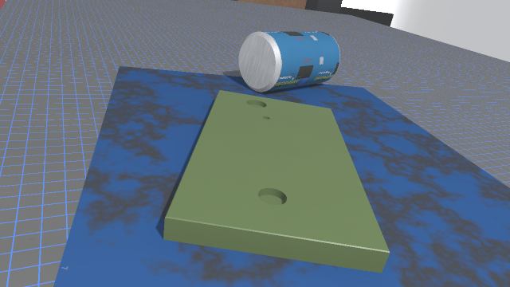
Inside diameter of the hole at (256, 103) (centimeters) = 2
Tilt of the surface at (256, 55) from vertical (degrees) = 0
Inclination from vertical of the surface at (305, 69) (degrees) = 3
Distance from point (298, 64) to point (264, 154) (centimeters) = 19
